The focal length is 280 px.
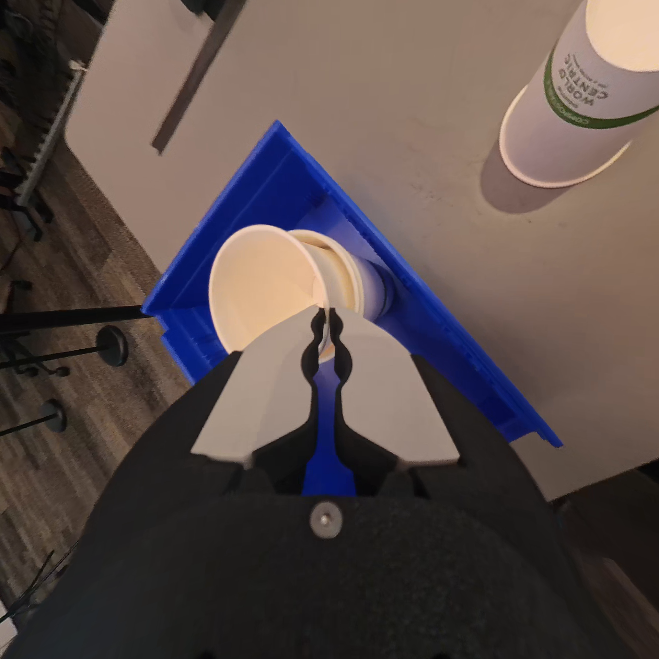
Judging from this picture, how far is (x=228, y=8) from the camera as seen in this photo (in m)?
0.30

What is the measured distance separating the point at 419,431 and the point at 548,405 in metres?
0.25

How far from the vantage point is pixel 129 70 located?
0.36m

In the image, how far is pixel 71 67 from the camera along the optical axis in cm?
133.9

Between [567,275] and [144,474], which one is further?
[567,275]

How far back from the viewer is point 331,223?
0.29 meters

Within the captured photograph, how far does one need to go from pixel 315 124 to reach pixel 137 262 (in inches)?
60.95

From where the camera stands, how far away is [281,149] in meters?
0.21

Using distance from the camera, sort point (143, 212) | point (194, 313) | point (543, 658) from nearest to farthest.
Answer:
point (543, 658), point (194, 313), point (143, 212)

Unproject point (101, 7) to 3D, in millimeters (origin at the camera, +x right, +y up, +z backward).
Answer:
(-1052, 1488, -1276)

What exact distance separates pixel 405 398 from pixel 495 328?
0.726ft

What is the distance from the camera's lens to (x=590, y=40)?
0.421 feet

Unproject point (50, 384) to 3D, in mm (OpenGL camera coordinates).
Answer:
(-1949, -383, -1935)

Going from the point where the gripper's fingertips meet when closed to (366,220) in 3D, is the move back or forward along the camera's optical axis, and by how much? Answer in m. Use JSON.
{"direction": "forward", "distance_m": 0.036}

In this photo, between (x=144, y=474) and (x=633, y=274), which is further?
(x=633, y=274)

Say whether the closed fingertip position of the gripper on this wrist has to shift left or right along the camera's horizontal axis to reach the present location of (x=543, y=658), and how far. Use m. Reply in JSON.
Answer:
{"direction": "right", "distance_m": 0.029}

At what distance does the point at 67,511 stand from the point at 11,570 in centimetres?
151.1

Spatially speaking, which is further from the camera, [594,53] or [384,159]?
[384,159]

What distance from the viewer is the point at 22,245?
5.941 feet

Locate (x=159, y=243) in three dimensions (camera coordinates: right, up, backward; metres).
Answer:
(-0.239, 0.121, -0.388)

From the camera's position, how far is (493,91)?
232 millimetres

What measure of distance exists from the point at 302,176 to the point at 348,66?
0.13 meters

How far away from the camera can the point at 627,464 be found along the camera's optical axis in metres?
0.23

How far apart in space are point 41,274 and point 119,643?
2.56 meters

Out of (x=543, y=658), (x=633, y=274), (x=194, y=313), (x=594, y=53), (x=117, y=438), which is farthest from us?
(x=117, y=438)

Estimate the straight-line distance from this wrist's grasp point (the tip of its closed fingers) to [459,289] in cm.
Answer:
17.4

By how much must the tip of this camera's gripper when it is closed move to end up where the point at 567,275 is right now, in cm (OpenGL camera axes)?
(20.0, 3.5, -8.8)
